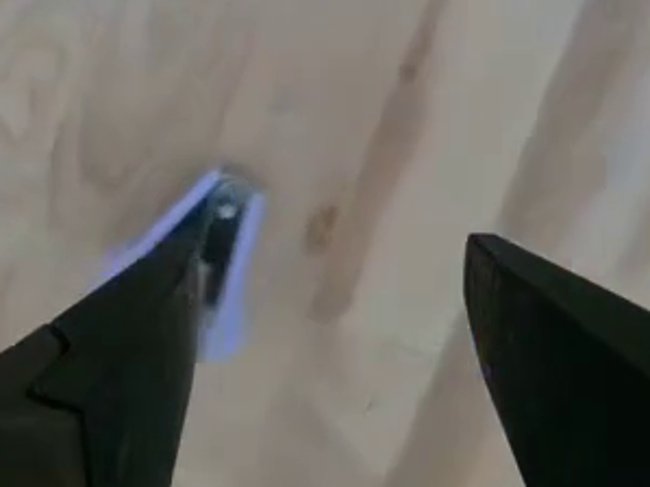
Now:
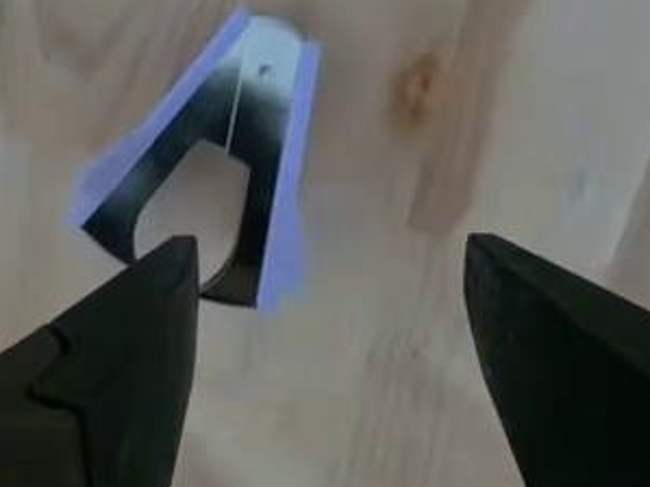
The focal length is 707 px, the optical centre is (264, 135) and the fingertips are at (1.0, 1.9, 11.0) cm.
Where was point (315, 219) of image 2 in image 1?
[251, 304]
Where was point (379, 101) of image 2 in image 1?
[297, 232]
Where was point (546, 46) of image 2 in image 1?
[407, 208]
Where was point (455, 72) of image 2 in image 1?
[348, 219]
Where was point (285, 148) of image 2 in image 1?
[234, 257]
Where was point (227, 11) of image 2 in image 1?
[205, 168]
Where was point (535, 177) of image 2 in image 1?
[395, 289]
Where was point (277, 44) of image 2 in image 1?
[236, 193]
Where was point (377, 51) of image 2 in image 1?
[299, 200]
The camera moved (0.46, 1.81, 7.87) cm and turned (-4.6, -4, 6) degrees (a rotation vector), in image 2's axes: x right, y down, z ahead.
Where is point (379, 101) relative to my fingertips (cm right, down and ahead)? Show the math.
In image 1: (297, 232)
Lens distortion: small
Corrected for the turn = (297, 232) rotated by (4.6, 4, -6) degrees = (353, 169)
Shift in y = 169 - 101 = 68 px
Pixels from centre = 169 - 135 = 34 px
Depth = (focal length × move down - pixels from centre × move ahead) / shift = (707 × 1.81 - 34 × 7.87) / 68 = (1279.67 - 267.58) / 68 = 1012.09 / 68 = 14.9 cm
Right of the camera = (x - centre x) × depth / focal length = (379 - 264) × 14.9 / 707 = 2.4 cm
Down from the camera = (y - centre y) × depth / focal length = (101 - 135) × 14.9 / 707 = -0.7 cm
Offset = (right, down, depth) - fingertips = (2.4, -0.7, 14.9) - (1.0, 1.9, 11.0) = (1.4, -2.6, 3.9) cm
Is that point where the fingertips would close? no
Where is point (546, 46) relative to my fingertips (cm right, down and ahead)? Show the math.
In image 1: (407, 208)
Lens distortion: small
Corrected for the turn = (407, 208) rotated by (4.6, 4, -6) degrees = (462, 134)
Shift in y = 134 - 46 = 88 px
Pixels from centre = 134 - 135 = -1 px
Depth = (focal length × move down - pixels from centre × move ahead) / shift = (707 × 1.81 - (-1) × 7.87) / 88 = (1279.67 - (-7.87)) / 88 = 1287.54 / 88 = 14.6 cm
Right of the camera = (x - centre x) × depth / focal length = (546 - 264) × 14.6 / 707 = 5.8 cm
Down from the camera = (y - centre y) × depth / focal length = (46 - 135) × 14.6 / 707 = -1.8 cm
Offset = (right, down, depth) - fingertips = (5.8, -1.8, 14.6) - (1.0, 1.9, 11.0) = (4.8, -3.7, 3.6) cm
Is that point where the fingertips would close? no
